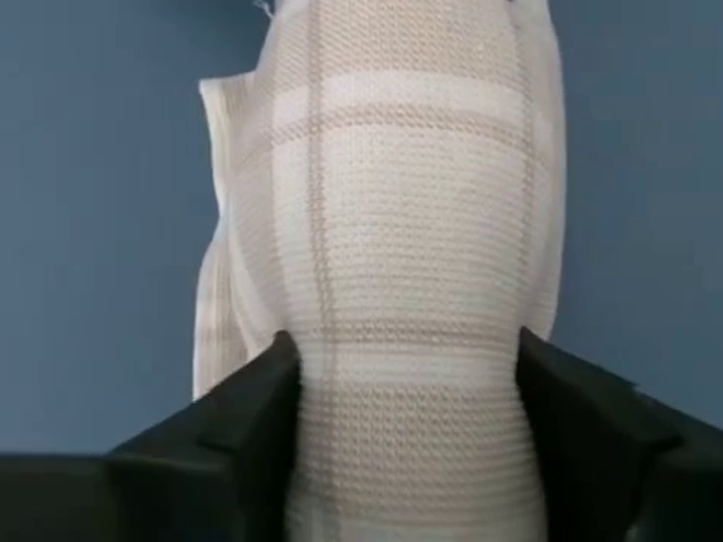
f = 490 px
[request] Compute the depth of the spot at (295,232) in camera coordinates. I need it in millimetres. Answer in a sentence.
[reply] The range from the camera to the spot at (295,232) is 96 mm.
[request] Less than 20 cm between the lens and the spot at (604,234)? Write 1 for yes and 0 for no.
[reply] 1
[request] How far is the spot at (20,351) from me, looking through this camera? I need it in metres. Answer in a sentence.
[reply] Measured from the camera, the spot at (20,351) is 0.143 m away.
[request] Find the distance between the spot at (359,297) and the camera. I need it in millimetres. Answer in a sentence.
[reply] From the viewpoint of this photo, the spot at (359,297) is 91 mm away.
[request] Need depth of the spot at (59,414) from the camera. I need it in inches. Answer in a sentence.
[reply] The spot at (59,414) lies at roughly 5.5 in from the camera.
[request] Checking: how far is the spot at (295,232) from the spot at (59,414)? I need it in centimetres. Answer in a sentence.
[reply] The 3D distance between the spot at (295,232) and the spot at (59,414) comes to 10.0 cm.
